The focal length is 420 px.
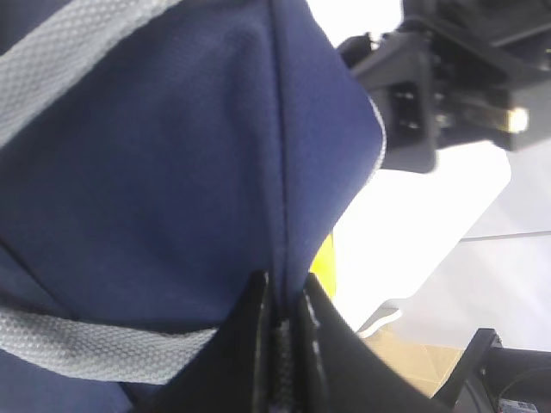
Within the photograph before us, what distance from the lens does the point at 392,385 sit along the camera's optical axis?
0.221 ft

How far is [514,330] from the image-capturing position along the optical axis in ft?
3.434

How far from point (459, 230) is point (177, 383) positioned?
2.201ft

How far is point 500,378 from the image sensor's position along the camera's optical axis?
0.587 metres

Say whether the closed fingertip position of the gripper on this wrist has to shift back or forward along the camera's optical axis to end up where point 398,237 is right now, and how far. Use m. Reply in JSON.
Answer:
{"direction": "forward", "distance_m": 0.438}

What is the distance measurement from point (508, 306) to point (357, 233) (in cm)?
70.9

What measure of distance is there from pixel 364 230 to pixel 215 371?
460 mm

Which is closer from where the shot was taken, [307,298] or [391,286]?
[307,298]

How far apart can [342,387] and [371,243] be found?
46.7cm

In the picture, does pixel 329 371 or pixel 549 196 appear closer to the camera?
pixel 329 371

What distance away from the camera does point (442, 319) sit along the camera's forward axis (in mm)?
1230

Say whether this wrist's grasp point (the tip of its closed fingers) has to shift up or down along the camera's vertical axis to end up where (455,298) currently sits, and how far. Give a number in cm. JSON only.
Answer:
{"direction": "down", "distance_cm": 24.4}

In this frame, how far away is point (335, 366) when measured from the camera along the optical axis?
0.073m

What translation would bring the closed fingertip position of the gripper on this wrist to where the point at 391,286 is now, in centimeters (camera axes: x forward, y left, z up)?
(41.0, -14.2, -8.1)

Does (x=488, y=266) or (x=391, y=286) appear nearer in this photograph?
(x=391, y=286)

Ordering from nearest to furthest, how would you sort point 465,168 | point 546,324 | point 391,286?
point 391,286, point 465,168, point 546,324

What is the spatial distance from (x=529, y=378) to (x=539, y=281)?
1.276ft

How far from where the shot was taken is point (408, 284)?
554 mm

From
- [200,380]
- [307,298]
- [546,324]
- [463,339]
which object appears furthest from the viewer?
[463,339]

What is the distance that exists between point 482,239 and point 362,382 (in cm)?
96.9

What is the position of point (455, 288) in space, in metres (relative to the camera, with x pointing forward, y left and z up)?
(1.102, -0.465, -0.248)

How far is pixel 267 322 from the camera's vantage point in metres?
0.093

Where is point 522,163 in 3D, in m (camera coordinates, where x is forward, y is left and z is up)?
(0.772, -0.445, 0.052)

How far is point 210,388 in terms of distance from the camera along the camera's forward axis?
6.6 centimetres

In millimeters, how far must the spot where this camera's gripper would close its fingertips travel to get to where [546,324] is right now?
1053

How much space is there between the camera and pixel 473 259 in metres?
0.985

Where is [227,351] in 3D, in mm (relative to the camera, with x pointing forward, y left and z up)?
(78, 9, -29)
